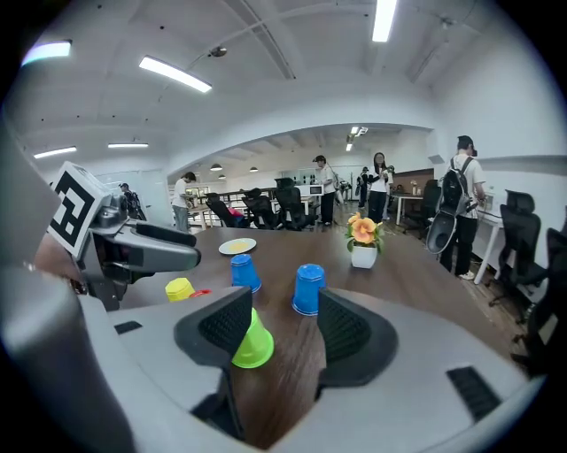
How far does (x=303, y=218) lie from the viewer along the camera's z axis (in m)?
1.974

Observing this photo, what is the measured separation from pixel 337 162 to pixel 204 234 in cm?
582.0

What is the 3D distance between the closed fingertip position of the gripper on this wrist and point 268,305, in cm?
18.4

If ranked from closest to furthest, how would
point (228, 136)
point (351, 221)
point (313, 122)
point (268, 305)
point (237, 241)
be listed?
point (268, 305), point (351, 221), point (237, 241), point (313, 122), point (228, 136)

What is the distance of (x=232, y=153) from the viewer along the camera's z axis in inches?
183.90

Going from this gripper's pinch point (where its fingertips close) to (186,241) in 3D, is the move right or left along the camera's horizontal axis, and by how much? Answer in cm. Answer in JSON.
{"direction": "left", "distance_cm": 15.2}

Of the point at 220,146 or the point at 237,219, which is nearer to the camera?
the point at 237,219

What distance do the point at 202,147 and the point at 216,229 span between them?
12.302 feet

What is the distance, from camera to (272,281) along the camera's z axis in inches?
12.70

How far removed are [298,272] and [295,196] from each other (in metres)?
1.671

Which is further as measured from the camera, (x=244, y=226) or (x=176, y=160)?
(x=176, y=160)

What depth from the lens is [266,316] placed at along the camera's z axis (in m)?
0.222

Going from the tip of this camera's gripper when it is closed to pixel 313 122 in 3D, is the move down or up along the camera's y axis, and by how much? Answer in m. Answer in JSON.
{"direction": "up", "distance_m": 1.955}

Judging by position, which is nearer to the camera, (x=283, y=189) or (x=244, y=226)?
(x=283, y=189)

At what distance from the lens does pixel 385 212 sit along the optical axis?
10.716ft

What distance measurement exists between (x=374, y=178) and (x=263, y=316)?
269.5 centimetres

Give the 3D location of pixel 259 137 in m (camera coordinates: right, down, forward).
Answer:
(-0.558, -1.874, 2.574)

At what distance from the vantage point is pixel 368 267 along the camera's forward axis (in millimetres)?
323

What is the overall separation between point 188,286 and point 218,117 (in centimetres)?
411.3

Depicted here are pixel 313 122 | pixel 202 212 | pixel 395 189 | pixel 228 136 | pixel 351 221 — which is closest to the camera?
pixel 351 221

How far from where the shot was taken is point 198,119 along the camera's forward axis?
9.450 ft

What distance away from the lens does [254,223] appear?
2.341 m

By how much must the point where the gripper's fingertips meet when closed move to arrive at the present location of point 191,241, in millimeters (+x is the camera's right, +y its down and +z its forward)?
(-145, -23, 85)

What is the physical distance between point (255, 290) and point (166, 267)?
0.217 metres

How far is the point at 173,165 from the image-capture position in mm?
3882

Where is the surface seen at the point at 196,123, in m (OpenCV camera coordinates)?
(-2.620, -2.976, 2.952)

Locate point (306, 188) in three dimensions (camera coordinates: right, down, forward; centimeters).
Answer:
(47.4, -77.1, 278.9)
